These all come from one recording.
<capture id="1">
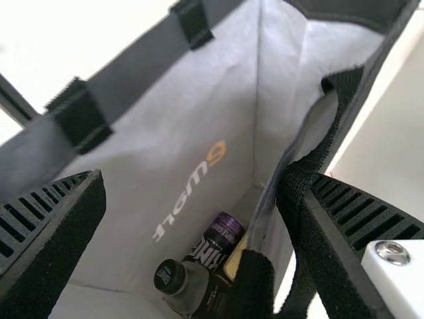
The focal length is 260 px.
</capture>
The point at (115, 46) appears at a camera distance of 281 mm.
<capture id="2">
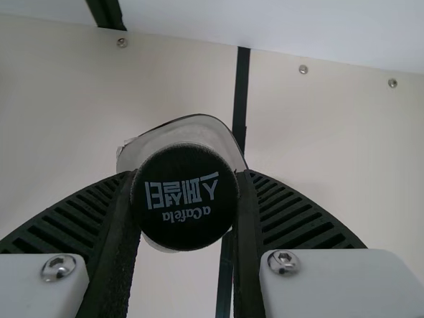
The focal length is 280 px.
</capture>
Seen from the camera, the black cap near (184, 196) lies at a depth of 95 mm.
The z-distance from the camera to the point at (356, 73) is 419 mm.
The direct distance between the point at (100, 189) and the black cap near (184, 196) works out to 33 mm.
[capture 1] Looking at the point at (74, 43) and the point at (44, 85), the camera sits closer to the point at (74, 43).
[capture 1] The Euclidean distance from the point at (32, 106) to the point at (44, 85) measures 48 mm.
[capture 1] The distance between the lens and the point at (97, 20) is 257 mm.
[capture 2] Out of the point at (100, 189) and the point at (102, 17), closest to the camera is the point at (100, 189).
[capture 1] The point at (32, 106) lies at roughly 345 mm from the camera.
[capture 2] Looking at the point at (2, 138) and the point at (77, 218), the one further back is the point at (2, 138).
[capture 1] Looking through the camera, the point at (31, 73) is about 304 mm away.
